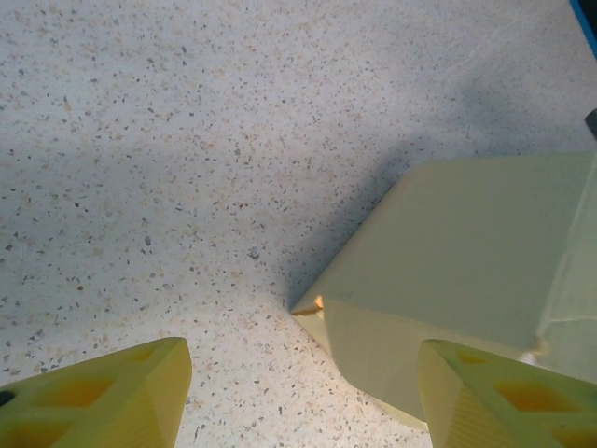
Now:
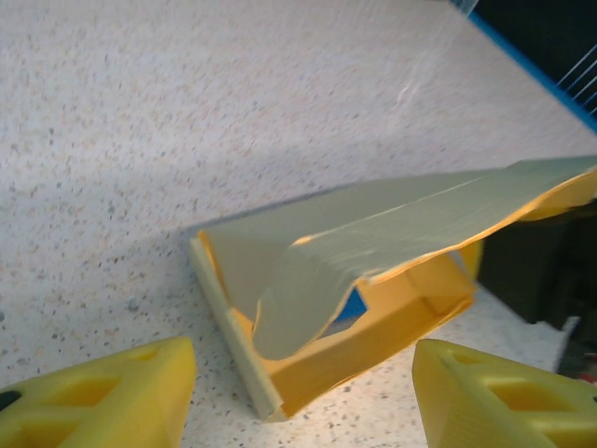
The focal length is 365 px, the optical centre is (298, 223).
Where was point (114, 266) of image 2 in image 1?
[239, 211]
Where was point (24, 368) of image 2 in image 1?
[168, 292]
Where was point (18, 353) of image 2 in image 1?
[163, 278]
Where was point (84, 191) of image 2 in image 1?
[214, 127]
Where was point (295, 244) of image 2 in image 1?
moved
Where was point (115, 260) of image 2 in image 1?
[240, 206]
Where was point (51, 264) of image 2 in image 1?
[187, 198]
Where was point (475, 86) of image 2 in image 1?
[558, 90]
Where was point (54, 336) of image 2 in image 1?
[191, 269]
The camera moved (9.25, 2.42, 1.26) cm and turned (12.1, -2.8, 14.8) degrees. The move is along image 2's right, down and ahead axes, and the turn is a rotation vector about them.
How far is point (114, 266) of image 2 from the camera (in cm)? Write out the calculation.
Match in image 1: (239, 211)
Lens distortion: small
Corrected for the turn = (239, 211) rotated by (-12.1, 2.8, -14.8) degrees = (265, 301)
Disparity in x = 265 - 114 = 151 px
Pixels from centre = 265 - 298 = -33 px
Depth = (focal length × move right - pixels from centre × move ahead) / disparity = (365 × 9.25 - (-33) × 1.26) / 151 = (3376.25 - (-41.58)) / 151 = 3417.83 / 151 = 22.6 cm
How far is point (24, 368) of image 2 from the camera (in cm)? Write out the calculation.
Match in image 1: (168, 292)
Lens distortion: small
Corrected for the turn = (168, 292) rotated by (-12.1, 2.8, -14.8) degrees = (212, 405)
Disparity in x = 212 - 24 = 188 px
Pixels from centre = 212 - 298 = -86 px
Depth = (focal length × move right - pixels from centre × move ahead) / disparity = (365 × 9.25 - (-86) × 1.26) / 188 = (3376.25 - (-108.36)) / 188 = 3484.61 / 188 = 18.5 cm
